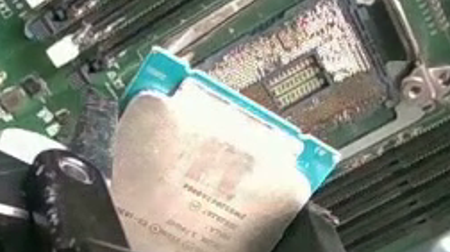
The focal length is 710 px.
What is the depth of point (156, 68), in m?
0.134
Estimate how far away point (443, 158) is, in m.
0.275
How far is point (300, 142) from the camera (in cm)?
14.1
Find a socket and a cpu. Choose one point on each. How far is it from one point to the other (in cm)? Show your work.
Socket: at (306, 72), depth ≈ 25.4 cm
Cpu: at (211, 195), depth ≈ 14.4 cm
Difference across the image ≈ 6.5 cm
Depth difference = 25.4 - 14.4 = 11.0 cm
Total distance = √(difference across the image² + depth difference²) = √(6.5² + 11.0²) = 12.8 cm
